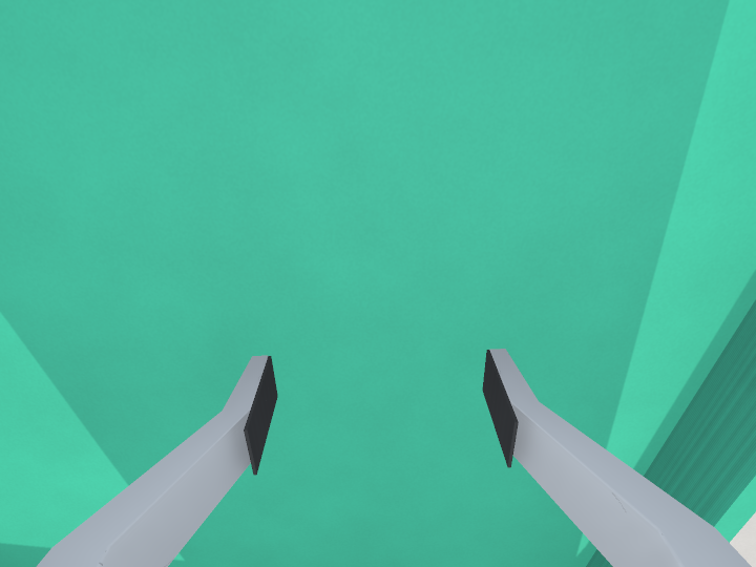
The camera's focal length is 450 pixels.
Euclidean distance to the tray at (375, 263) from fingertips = 28 mm.
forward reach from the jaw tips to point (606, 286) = 7 mm.
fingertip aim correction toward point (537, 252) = 38 mm right; 30 mm up.
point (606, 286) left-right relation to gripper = Right.
